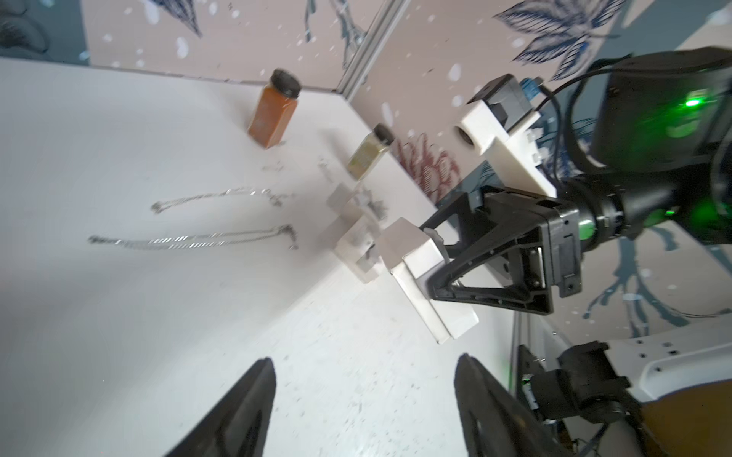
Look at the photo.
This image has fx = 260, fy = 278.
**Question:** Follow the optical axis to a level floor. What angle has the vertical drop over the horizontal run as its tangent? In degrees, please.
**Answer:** 36

